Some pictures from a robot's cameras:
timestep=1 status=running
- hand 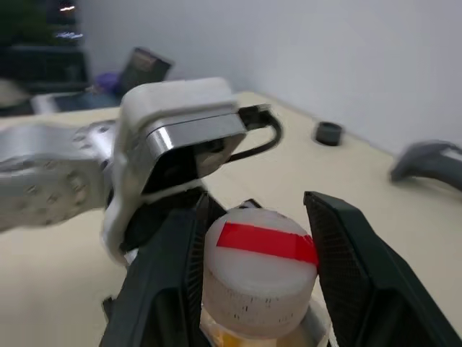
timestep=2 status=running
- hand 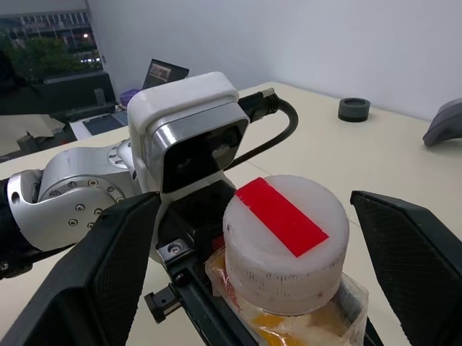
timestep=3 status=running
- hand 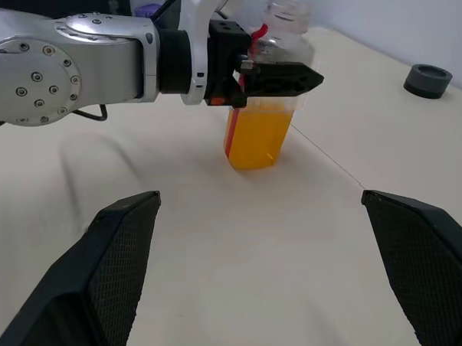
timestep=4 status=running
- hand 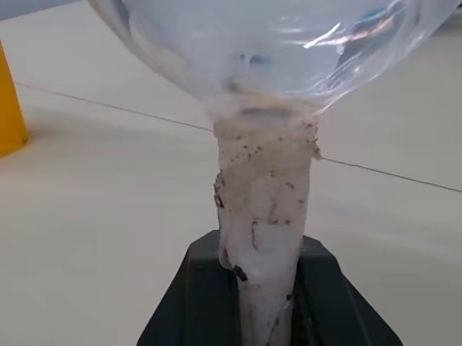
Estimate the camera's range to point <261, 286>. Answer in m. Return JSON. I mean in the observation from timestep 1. {"value_m": 0.080}
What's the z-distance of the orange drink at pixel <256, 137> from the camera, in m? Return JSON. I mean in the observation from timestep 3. {"value_m": 0.293}
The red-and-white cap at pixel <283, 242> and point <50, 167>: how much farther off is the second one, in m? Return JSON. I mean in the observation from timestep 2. {"value_m": 0.098}
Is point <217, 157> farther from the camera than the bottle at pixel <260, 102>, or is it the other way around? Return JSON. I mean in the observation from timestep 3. {"value": "point <217, 157>"}
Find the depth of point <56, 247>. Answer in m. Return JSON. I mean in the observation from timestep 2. {"value_m": 0.175}
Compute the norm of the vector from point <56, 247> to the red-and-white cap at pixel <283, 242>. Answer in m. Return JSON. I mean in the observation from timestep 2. {"value_m": 0.159}
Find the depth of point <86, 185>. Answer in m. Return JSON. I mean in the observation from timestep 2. {"value_m": 0.168}
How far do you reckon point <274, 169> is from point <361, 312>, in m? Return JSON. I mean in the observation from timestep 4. {"value_m": 0.025}
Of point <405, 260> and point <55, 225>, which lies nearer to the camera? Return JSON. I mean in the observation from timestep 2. {"value": "point <405, 260>"}
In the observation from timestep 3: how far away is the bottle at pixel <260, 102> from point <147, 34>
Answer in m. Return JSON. {"value_m": 0.101}
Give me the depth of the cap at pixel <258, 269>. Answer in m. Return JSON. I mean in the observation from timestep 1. {"value_m": 0.084}
